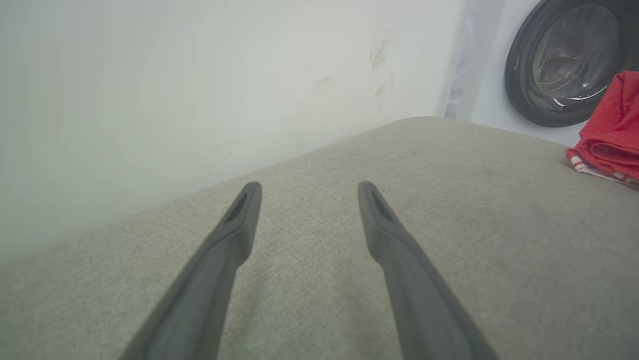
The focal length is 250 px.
Input: I'm wondering how far the dark round door near 563,60 is from the pale wall near 199,90. Roughly is fine. Reply in plain English.
Output: The dark round door near 563,60 lies at a distance from the pale wall near 199,90 of about 963 millimeters.
Input: Is it the case that the pale wall near 199,90 is closer to the camera than the dark round door near 563,60? Yes or no?
Output: Yes
Input: So how far away from us is the point at 414,307 in this picture? Roughly is fine. Reply in plain English.
Output: Looking through the camera, the point at 414,307 is about 60 millimeters away.
Input: closer one? the point at 431,281 / the point at 90,276
Reply in plain English.
Output: Looking at the point at 431,281 and the point at 90,276, what sits nearer the lens is the point at 431,281.
Input: What's the z-distance of the point at 120,97 from the camera? Roughly is fine. Reply in plain English.
Output: The camera sees the point at 120,97 at a depth of 300 millimeters.
Input: depth of the point at 407,262
Roughly is fine. Reply in plain English.
Output: Measured from the camera, the point at 407,262 is 70 millimeters away.
Input: Determine the distance from the point at 90,276 to the point at 431,281. Roughly is fine. Reply in plain English.
Output: Straight-line distance, the point at 90,276 to the point at 431,281: 207 millimeters.
